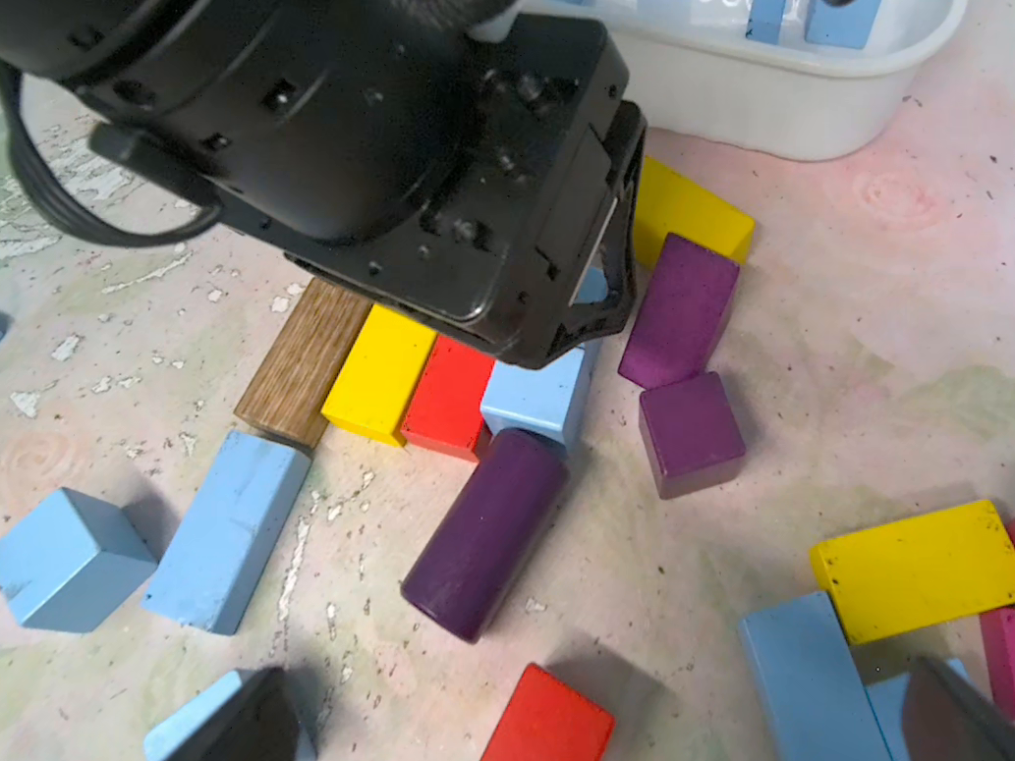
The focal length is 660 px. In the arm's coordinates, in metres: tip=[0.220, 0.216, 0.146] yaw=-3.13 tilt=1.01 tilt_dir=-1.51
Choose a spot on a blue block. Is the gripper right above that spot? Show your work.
Blue block: at (209, 572)
Where the gripper would land: (611, 714)
Gap right in the picture ≈ -0.135 m
Gap up in the picture ≈ 0.037 m
Picture right, in the arm's axes = (cos(yaw), sin(yaw)) = (cos(-3.13), sin(-3.13)) = (-1.000, -0.012)
Picture up, in the arm's axes = (-sin(yaw), cos(yaw)) = (0.012, -1.000)
Move = gap right * picture right + gap up * picture up = -0.135 * (-1.000, -0.012) + 0.037 * (0.012, -1.000) = (0.135, -0.035) m
Goal = tip + move = (0.220, 0.216) + (0.135, -0.035) = (0.355, 0.181) m
Distance to move = sqrt(0.135^2 + (-0.035)^2) = 0.139 m
Lined up (within 0.02 m)? 0.139 >= 0.02, so no
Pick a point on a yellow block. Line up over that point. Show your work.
Yellow block: at (930, 569)
Where the gripper would land: (611, 714)
Gap right in the picture ≈ 0.100 m
Gap up in the picture ≈ 0.039 m
Picture right, in the arm's axes = (cos(yaw), sin(yaw)) = (cos(-3.13), sin(-3.13)) = (-1.000, -0.012)
Picture up, in the arm's axes = (-sin(yaw), cos(yaw)) = (0.012, -1.000)
Move = gap right * picture right + gap up * picture up = 0.100 * (-1.000, -0.012) + 0.039 * (0.012, -1.000) = (-0.100, -0.040) m
Goal = tip + move = (0.220, 0.216) + (-0.100, -0.040) = (0.120, 0.176) m
Distance to move = sqrt((-0.100)^2 + (-0.040)^2) = 0.108 m
Lined up before moving (within 0.02 m)? 0.108 >= 0.02, so no
